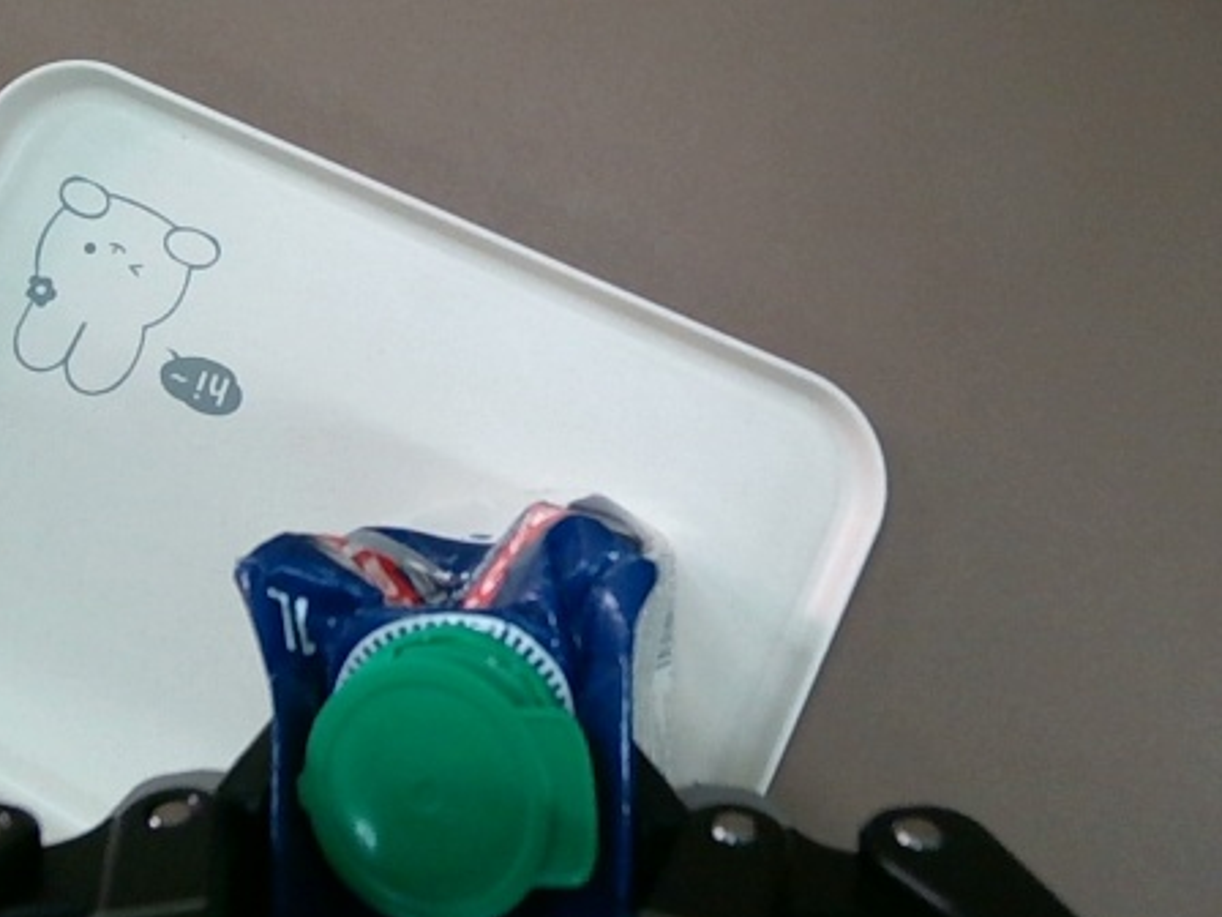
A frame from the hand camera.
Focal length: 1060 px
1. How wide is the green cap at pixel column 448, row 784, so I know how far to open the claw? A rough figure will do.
Looks like 3 cm.
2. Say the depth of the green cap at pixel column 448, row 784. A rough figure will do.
Its depth is about 11 cm.
